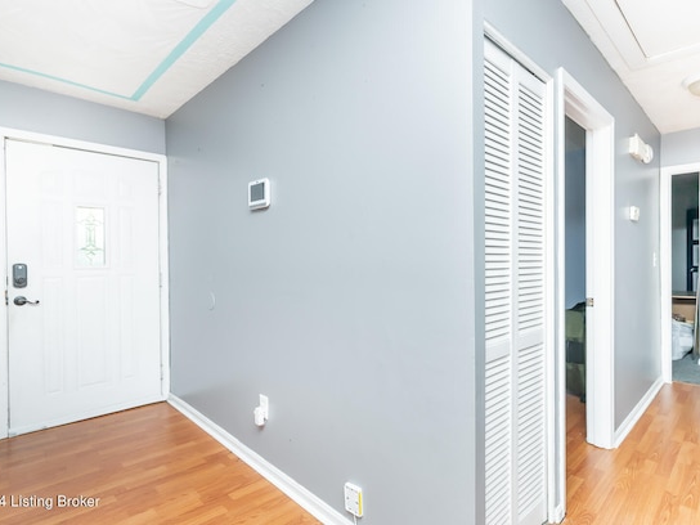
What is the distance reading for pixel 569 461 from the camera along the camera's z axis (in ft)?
7.28

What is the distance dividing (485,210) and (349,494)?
1.30 m

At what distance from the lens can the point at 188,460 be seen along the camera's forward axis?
238cm

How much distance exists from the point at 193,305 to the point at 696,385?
14.7 feet

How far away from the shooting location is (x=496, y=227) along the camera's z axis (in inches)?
54.5

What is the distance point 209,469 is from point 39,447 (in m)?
1.24

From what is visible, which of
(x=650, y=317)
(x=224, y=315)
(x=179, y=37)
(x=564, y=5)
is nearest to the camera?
(x=564, y=5)

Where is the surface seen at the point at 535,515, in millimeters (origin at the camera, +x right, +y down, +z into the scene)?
(791, 1073, 1608)

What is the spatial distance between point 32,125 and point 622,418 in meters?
4.51

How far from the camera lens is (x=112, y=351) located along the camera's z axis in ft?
10.4

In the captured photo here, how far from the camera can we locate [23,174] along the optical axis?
283 cm

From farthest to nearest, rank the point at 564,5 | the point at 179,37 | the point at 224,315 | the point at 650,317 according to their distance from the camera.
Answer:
the point at 650,317 > the point at 224,315 > the point at 179,37 > the point at 564,5

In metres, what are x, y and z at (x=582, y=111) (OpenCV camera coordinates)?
(1.24, -0.81, 2.01)

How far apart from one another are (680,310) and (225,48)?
578cm

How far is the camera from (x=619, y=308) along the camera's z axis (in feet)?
7.88

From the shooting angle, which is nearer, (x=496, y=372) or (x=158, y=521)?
(x=496, y=372)

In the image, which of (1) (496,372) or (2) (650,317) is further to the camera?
(2) (650,317)

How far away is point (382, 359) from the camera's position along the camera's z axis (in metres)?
1.53

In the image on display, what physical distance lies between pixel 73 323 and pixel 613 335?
3.72m

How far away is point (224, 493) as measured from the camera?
6.66 ft

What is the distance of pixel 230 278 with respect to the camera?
8.15 ft

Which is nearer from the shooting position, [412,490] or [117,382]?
[412,490]

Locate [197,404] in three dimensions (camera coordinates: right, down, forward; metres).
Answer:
(-1.11, 1.04, 2.93)
